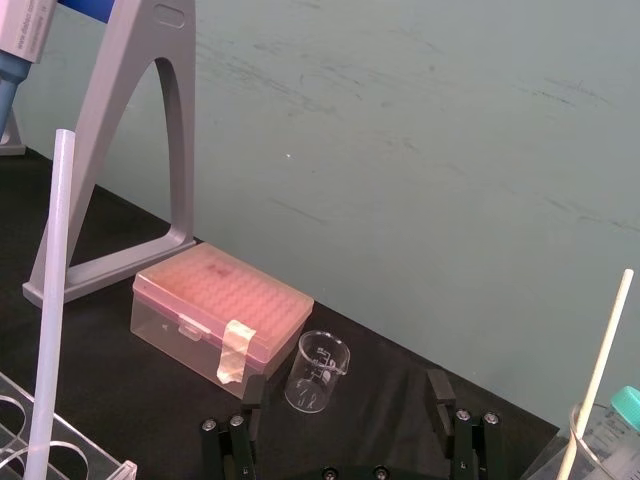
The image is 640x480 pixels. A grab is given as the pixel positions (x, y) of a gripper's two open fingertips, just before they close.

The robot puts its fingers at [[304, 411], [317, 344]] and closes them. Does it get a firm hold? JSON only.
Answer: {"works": true}

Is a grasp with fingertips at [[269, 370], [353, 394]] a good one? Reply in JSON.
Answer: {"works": false, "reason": "blocked"}

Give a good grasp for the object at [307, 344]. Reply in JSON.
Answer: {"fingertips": [[275, 390], [353, 388]]}

